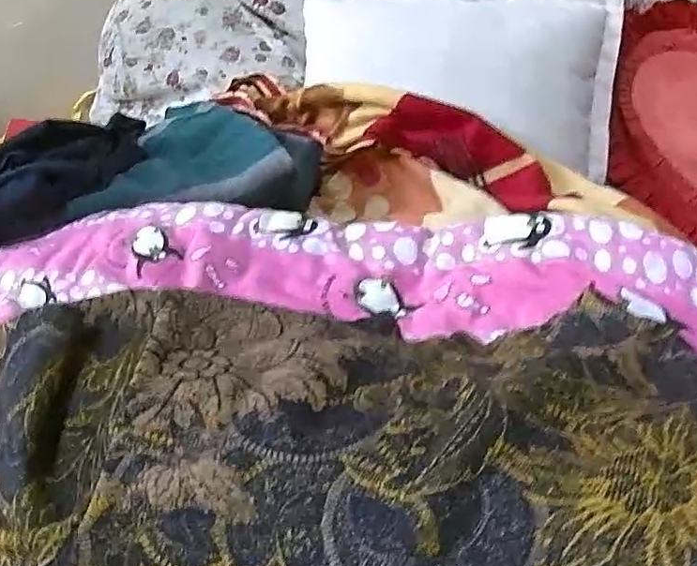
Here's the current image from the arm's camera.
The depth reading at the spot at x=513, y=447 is 8 inches.
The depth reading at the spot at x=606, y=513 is 7 inches.
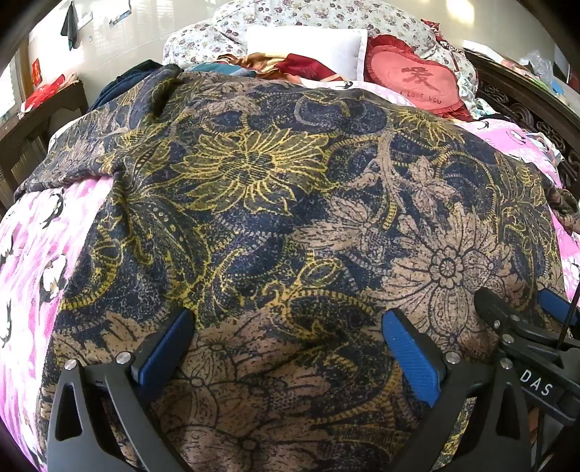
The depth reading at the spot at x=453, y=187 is 5 inches.
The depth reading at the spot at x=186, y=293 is 4 inches.
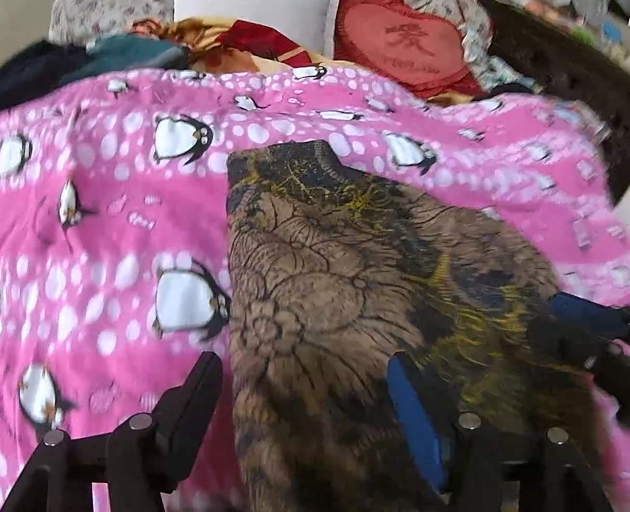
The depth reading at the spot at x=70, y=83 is 13 inches.
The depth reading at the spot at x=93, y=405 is 5 inches.
